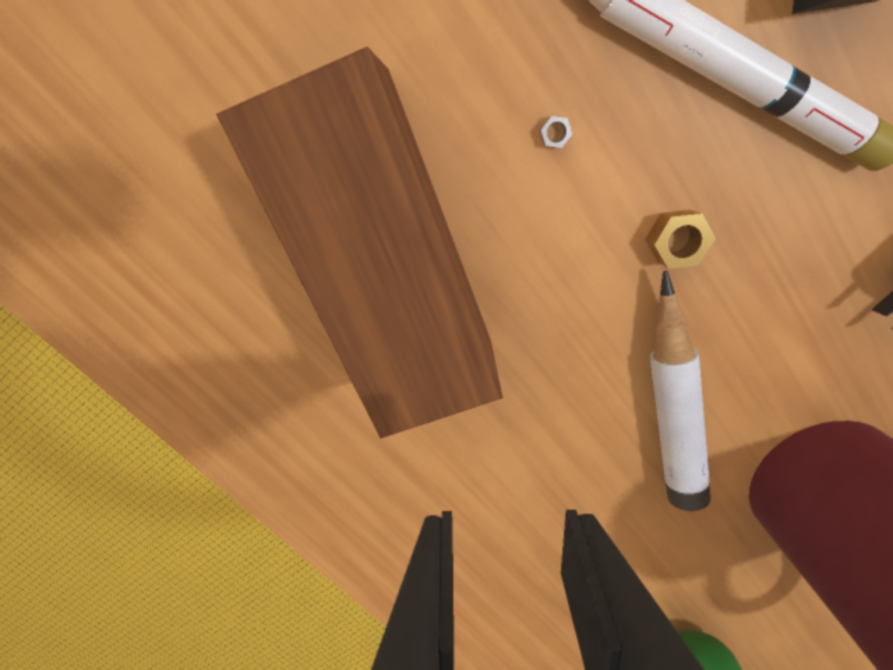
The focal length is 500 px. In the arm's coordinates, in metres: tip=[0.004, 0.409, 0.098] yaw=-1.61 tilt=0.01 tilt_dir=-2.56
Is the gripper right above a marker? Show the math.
Marker: at (680, 406)
Going straight down, the gripper lands at: (484, 382)
Gap right in the picture ≈ 0.081 m
Gap up in the picture ≈ -0.030 m
Picture right, in the arm's axes = (cos(yaw), sin(yaw)) = (cos(-1.61), sin(-1.61)) = (-0.039, -0.999)
Picture up, in the arm's axes = (-sin(yaw), cos(yaw)) = (0.999, -0.039)
Move = gap right × picture right + gap up × picture up = 0.081 × (-0.039, -0.999) + (-0.030) × (0.999, -0.039) = (-0.033, -0.080) m
Goal = tip + move = (0.004, 0.409) + (-0.033, -0.080) = (-0.029, 0.329) m
Distance to move = √((-0.033)² + (-0.080)²) = 0.087 m
Lined up (within 0.02 m)? 0.087 ≥ 0.02, so no
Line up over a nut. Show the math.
Nut: at (565, 131)
Going straight down, the gripper lands at: (484, 382)
Gap right in the picture ≈ 0.032 m
Gap up in the picture ≈ 0.073 m
Picture right, in the arm's axes = (cos(yaw), sin(yaw)) = (cos(-1.61), sin(-1.61)) = (-0.039, -0.999)
Picture up, in the arm's axes = (-sin(yaw), cos(yaw)) = (0.999, -0.039)
Move = gap right × picture right + gap up × picture up = 0.032 × (-0.039, -0.999) + 0.073 × (0.999, -0.039) = (0.072, -0.035) m
Goal = tip + move = (0.004, 0.409) + (0.072, -0.035) = (0.076, 0.374) m
Distance to move = √(0.072² + (-0.035)²) = 0.080 m
Lined up before the move (within 0.02 m)? 0.080 ≥ 0.02, so no
